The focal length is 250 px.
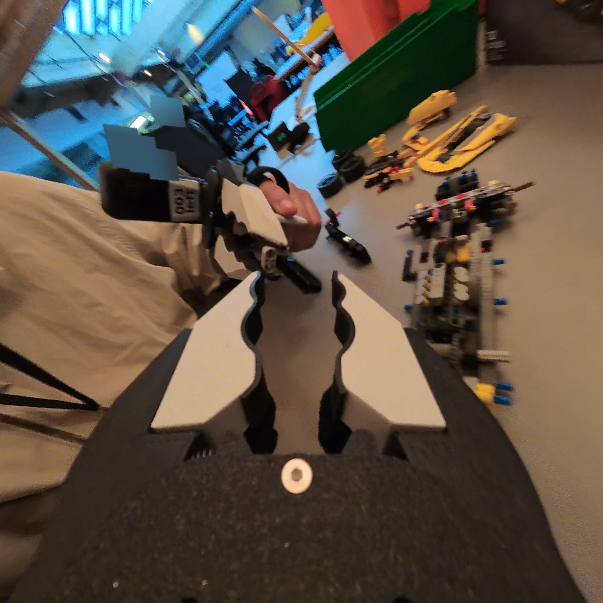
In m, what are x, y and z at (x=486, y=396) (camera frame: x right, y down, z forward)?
(0.109, 0.056, 0.149)

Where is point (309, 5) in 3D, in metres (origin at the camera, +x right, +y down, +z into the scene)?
(0.093, -3.313, 2.835)

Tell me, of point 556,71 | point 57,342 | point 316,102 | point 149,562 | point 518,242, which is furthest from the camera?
point 316,102

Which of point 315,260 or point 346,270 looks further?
point 315,260

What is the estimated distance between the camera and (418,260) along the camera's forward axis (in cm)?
25.4

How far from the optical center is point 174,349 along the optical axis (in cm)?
8.4

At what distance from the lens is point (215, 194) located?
218 mm

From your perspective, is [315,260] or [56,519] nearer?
[56,519]

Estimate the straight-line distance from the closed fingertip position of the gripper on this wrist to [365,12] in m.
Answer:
0.742

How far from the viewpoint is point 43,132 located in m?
4.639

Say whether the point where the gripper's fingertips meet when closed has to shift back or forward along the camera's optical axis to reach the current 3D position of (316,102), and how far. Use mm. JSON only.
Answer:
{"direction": "forward", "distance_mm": 480}

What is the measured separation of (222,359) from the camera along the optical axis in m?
0.081

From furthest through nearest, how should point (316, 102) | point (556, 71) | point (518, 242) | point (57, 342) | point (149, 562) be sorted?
point (316, 102)
point (556, 71)
point (57, 342)
point (518, 242)
point (149, 562)

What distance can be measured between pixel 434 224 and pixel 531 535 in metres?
0.276

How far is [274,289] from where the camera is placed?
379 millimetres

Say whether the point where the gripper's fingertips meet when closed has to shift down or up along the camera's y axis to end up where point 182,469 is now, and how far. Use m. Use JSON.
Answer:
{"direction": "down", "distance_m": 0.049}

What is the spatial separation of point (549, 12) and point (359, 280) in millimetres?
403

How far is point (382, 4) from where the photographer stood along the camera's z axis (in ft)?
1.709

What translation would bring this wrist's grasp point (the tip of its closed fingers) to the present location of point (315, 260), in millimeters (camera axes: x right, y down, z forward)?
(21, -45, 216)

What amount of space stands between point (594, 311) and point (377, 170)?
0.328 metres

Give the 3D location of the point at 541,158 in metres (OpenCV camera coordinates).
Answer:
(0.242, -0.144, 0.255)

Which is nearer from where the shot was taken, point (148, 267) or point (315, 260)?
point (315, 260)

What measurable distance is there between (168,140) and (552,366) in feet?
4.919

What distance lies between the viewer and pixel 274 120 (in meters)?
1.357

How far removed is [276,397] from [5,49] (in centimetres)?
631.8

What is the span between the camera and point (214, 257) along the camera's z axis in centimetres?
23.1

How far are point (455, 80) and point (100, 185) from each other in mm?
576
